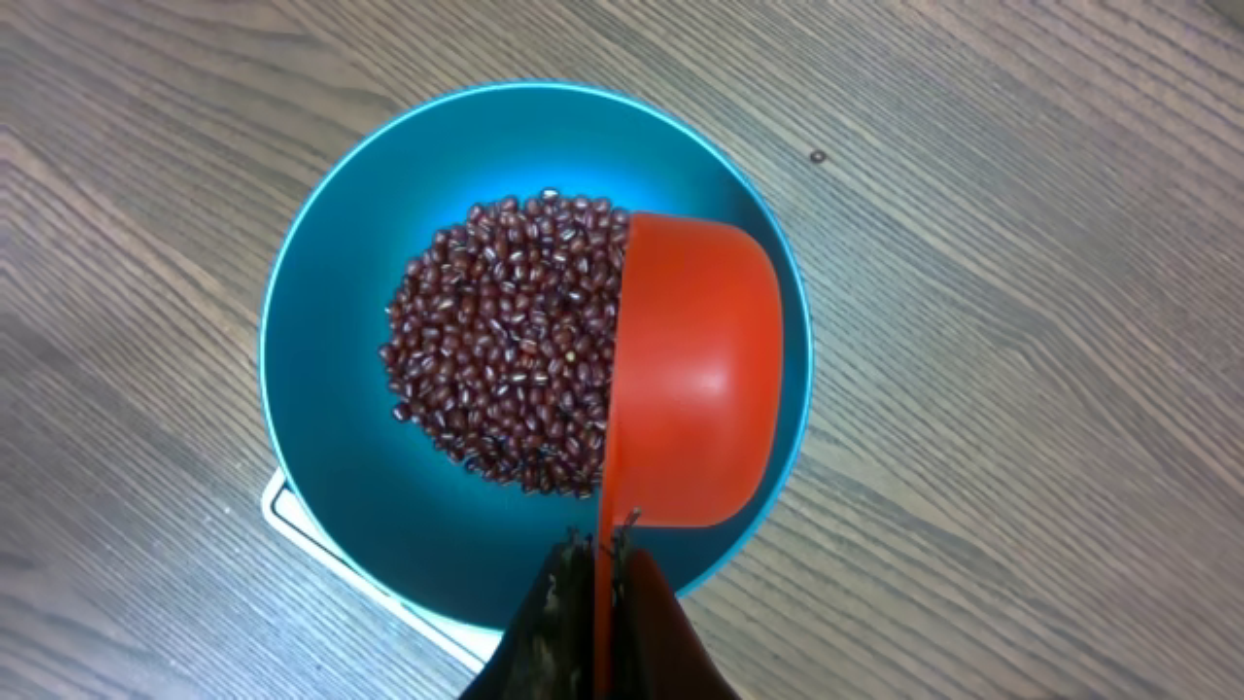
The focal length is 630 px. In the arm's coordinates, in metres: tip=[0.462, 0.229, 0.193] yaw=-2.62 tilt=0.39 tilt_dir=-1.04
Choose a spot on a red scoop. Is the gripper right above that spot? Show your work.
Red scoop: at (698, 370)
Where the gripper would land: (621, 408)
Offset right in the image: about 0.013 m
Offset up in the image: about 0.031 m
Image right, in the arm's axes = (cos(yaw), sin(yaw)) = (cos(-2.62), sin(-2.62)) = (-0.867, -0.498)
Image up, in the arm's axes = (-sin(yaw), cos(yaw)) = (0.498, -0.867)
Move = offset right * image right + offset up * image up = 0.013 * (-0.867, -0.498) + 0.031 * (0.498, -0.867) = (0.004, -0.033) m
Target = tip + move = (0.462, 0.229) + (0.004, -0.033) = (0.466, 0.196) m
Length of the move = sqrt(0.004^2 + (-0.033)^2) = 0.033 m
Lined up (within 0.02 m)? 0.033 >= 0.02, so no
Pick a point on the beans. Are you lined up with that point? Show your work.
Beans: at (506, 331)
Where the gripper would land: (621, 408)
Offset right in the image: about -0.043 m
Offset up in the image: about 0.036 m
Image right, in the arm's axes = (cos(yaw), sin(yaw)) = (cos(-2.62), sin(-2.62)) = (-0.867, -0.498)
Image up, in the arm's axes = (-sin(yaw), cos(yaw)) = (0.498, -0.867)
Move = offset right * image right + offset up * image up = -0.043 * (-0.867, -0.498) + 0.036 * (0.498, -0.867) = (0.055, -0.010) m
Target = tip + move = (0.462, 0.229) + (0.055, -0.010) = (0.517, 0.219) m
Length of the move = sqrt(0.055^2 + (-0.010)^2) = 0.056 m
Lined up (within 0.02 m)? 0.056 >= 0.02, so no
